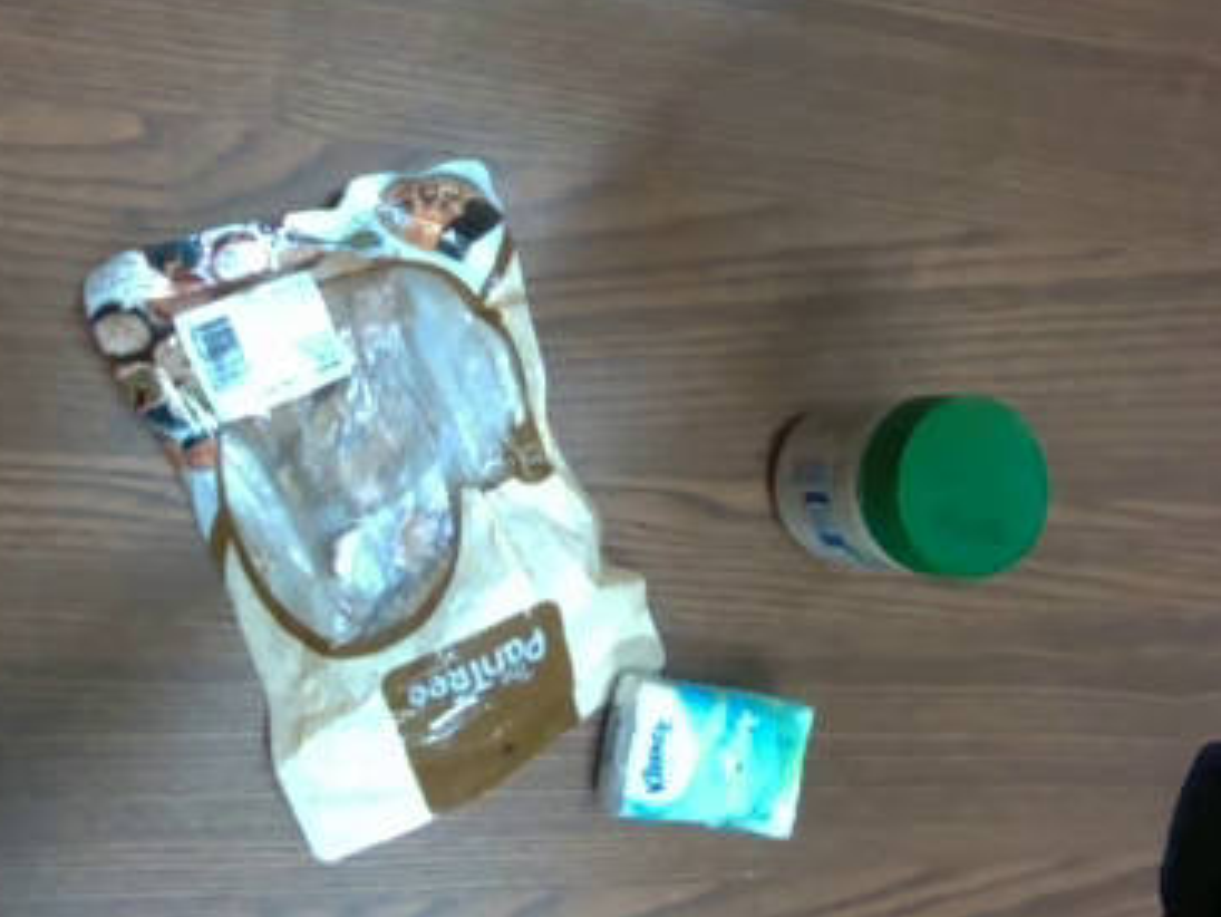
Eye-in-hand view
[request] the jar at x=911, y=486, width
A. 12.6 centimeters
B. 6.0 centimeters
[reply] B. 6.0 centimeters
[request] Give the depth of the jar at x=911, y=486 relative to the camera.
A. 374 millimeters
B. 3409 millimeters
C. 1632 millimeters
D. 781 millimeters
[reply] A. 374 millimeters
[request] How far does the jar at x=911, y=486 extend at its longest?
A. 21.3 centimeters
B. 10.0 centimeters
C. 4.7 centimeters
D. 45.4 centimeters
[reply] B. 10.0 centimeters
